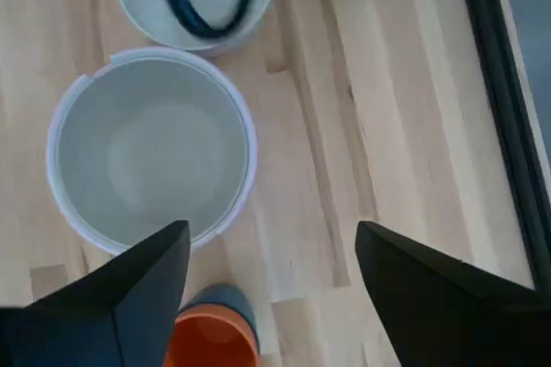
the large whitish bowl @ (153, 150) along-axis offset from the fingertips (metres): 0.269
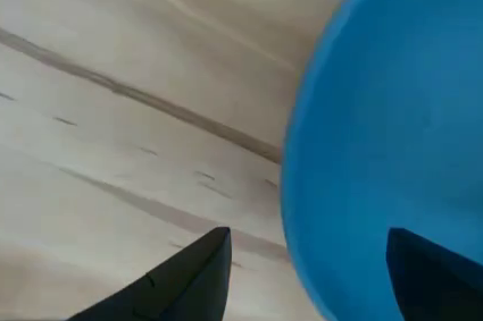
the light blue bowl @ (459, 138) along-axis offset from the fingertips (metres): 0.075
